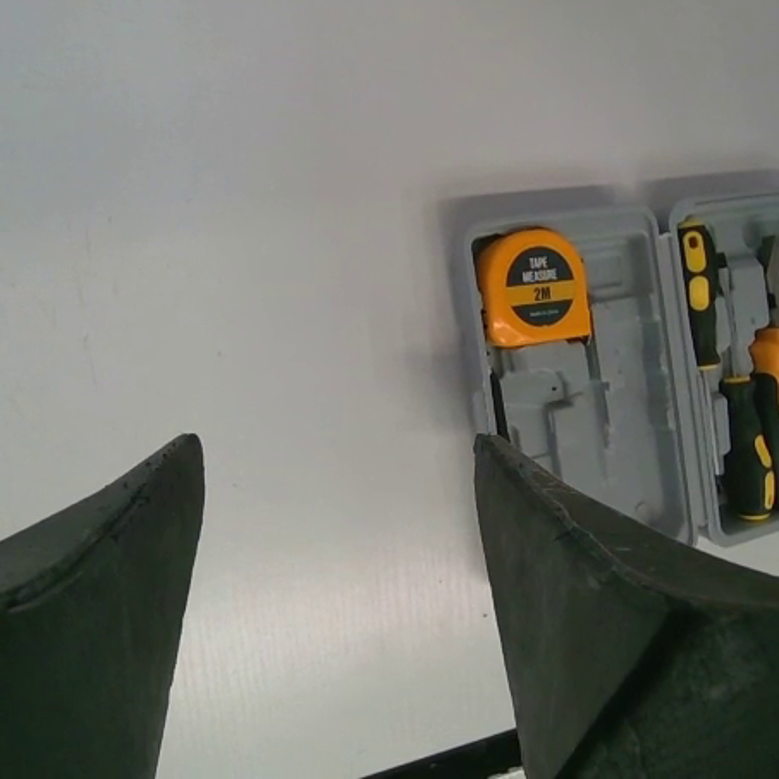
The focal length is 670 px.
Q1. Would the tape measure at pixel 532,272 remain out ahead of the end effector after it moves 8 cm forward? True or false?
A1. True

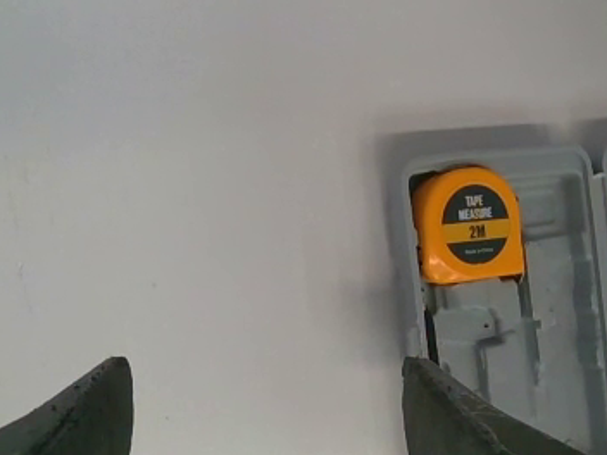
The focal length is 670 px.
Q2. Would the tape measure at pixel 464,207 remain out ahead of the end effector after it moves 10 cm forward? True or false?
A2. True

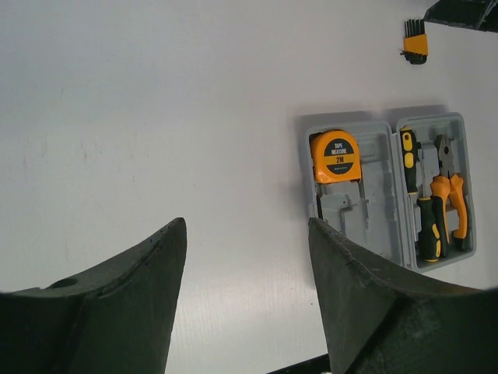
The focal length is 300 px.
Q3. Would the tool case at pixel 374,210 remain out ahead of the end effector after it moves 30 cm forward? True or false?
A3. False

